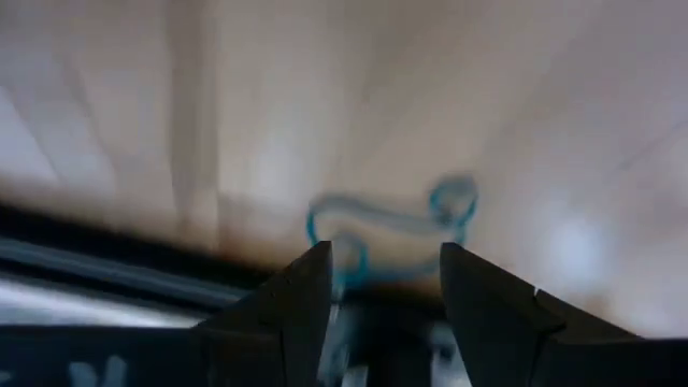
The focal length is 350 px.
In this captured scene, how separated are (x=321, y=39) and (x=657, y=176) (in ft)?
0.381

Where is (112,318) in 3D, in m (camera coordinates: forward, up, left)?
(0.190, -0.067, 0.129)

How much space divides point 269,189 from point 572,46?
0.109m

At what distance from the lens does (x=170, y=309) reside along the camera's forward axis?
0.190 metres

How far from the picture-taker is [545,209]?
0.130 metres

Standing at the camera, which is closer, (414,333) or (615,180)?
(615,180)

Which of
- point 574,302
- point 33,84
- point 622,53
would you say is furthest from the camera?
point 574,302

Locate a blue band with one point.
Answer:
[392, 219]

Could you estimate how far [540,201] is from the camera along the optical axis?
12.7cm

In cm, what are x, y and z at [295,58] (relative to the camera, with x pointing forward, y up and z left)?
(9.9, 4.0, 1.5)

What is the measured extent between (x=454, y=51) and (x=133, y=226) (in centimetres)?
16.5

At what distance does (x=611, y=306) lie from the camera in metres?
0.175

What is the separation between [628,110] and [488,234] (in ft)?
0.215

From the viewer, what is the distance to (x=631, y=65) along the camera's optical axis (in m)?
0.088

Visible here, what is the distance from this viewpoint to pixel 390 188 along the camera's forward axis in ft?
0.433

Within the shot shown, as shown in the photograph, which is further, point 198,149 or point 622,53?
point 198,149

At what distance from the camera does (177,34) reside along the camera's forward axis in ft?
0.320

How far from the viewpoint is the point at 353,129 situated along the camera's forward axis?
114 mm
